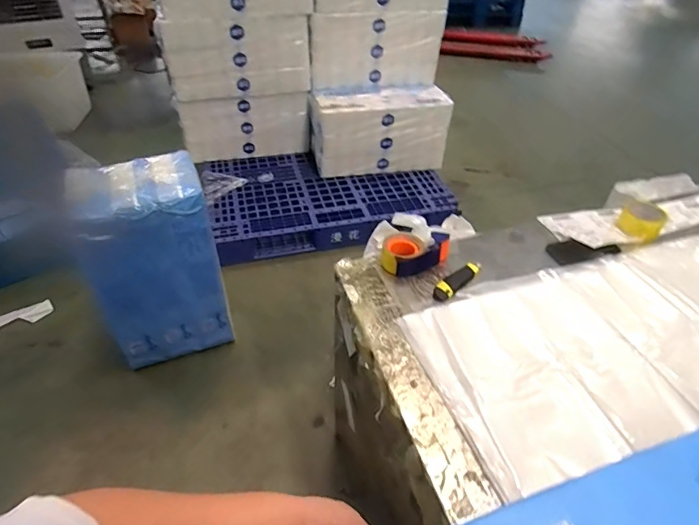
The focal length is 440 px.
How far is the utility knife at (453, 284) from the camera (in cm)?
97.0
